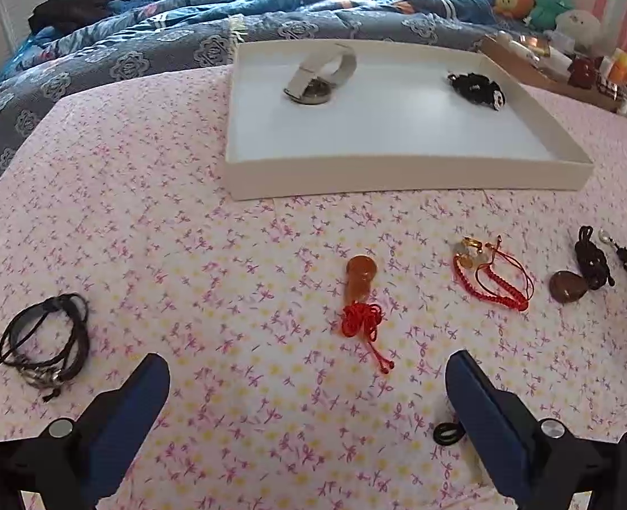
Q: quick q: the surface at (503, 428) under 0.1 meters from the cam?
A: yes
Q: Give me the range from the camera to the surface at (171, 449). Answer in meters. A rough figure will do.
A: I'd say 0.14 meters.
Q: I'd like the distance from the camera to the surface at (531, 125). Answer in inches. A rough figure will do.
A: Somewhere near 13 inches.
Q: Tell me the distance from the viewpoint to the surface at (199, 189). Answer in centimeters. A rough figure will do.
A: 24 centimeters or so.
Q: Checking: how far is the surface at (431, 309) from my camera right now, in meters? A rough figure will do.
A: Looks like 0.19 meters.
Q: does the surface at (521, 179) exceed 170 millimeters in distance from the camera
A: yes
